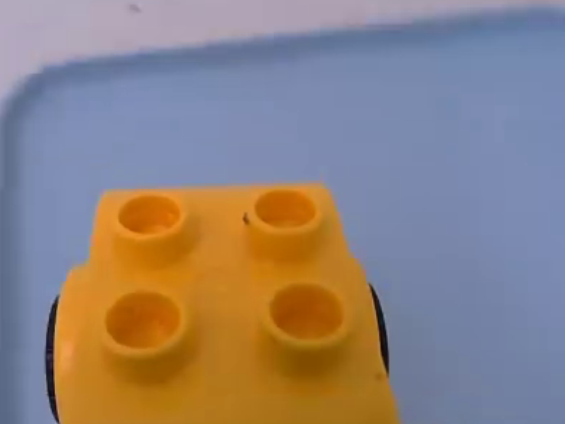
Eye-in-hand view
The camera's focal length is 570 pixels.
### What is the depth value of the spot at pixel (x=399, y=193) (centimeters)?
23.4cm.

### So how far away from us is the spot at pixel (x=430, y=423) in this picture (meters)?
It's about 0.194m away.

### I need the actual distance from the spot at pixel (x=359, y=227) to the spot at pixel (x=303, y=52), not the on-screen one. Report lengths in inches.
About 3.4in, straight-line.

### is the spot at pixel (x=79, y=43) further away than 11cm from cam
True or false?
True

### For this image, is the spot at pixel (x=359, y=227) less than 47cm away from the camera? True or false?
True

